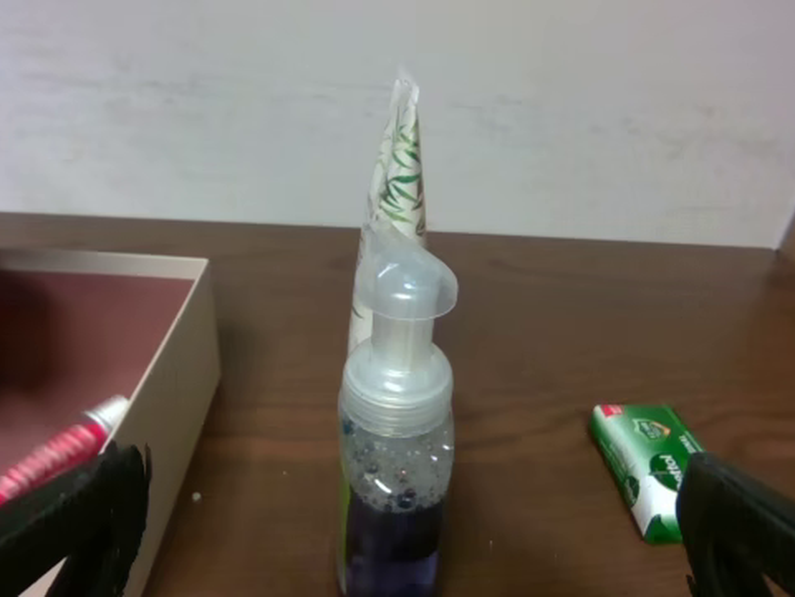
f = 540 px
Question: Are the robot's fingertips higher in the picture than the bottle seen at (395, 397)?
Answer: no

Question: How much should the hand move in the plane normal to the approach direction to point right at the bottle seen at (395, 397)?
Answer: 0.6cm to the left and 3.6cm down

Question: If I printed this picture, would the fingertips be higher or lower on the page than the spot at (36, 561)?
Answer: higher

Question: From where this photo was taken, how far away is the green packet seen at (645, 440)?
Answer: 31.7cm

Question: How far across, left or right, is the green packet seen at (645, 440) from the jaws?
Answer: 13.8cm to the right

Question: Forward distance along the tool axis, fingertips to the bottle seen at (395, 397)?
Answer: 8.1cm

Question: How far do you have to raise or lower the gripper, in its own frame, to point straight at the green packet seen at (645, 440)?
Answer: 13.8cm down

